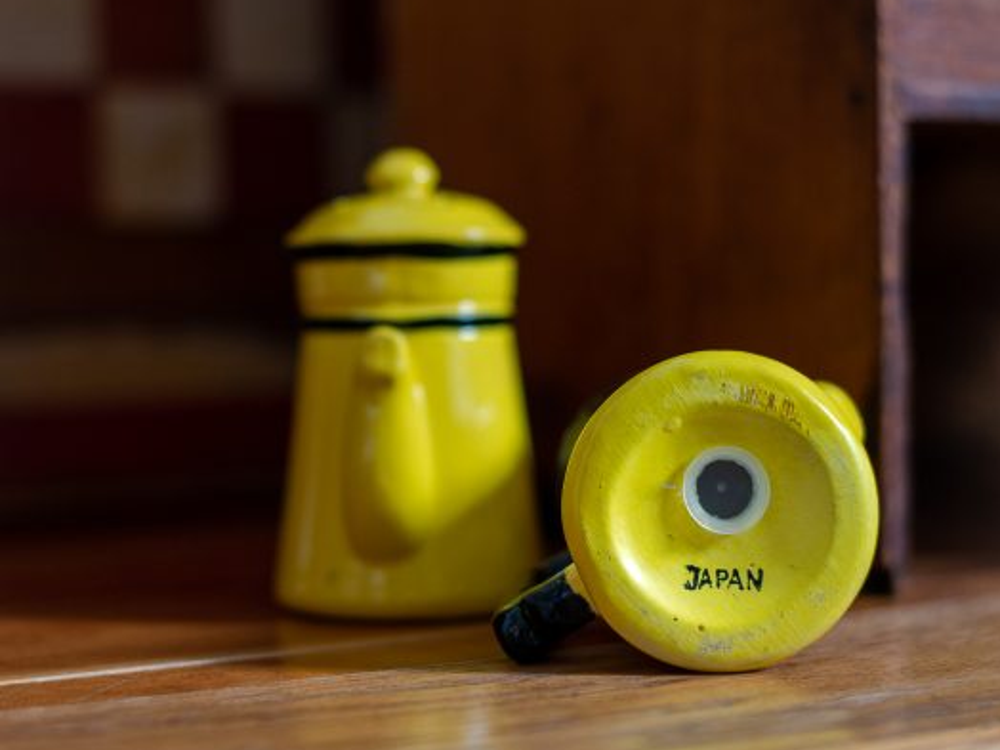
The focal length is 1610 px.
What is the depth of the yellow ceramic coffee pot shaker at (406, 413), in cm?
28.7
